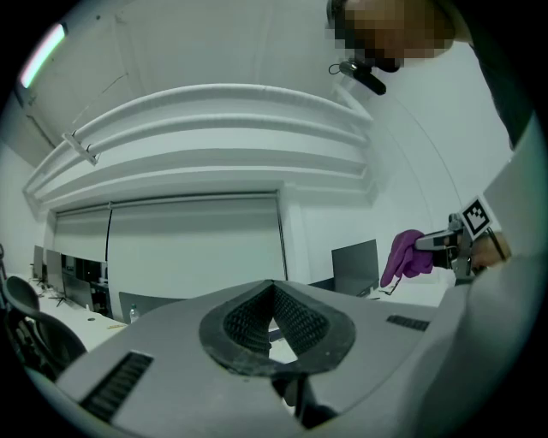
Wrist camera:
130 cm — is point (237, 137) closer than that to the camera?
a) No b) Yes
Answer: b
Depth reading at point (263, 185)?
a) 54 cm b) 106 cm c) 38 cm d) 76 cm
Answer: b
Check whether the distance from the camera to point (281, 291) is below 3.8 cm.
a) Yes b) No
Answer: b
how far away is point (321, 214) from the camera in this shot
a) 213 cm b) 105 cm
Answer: b
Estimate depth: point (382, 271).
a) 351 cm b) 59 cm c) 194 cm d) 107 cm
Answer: d
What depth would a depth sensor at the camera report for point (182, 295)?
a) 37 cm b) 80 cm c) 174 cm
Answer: b
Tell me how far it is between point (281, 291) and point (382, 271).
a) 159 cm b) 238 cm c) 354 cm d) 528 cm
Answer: a
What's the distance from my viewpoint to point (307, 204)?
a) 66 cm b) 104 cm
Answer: b
